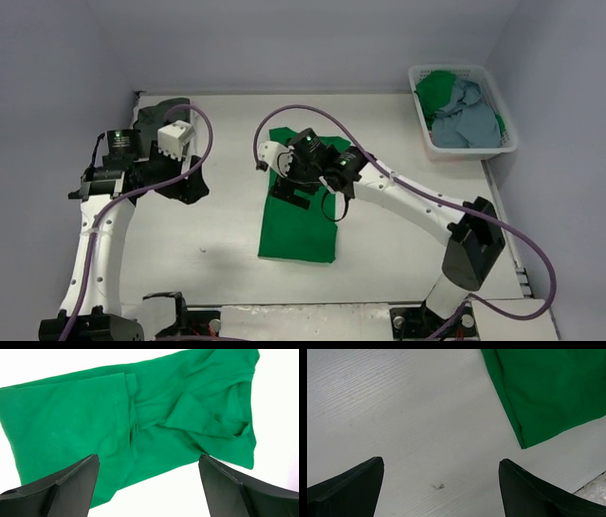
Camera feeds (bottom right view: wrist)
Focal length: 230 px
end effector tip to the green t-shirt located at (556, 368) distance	310 millimeters
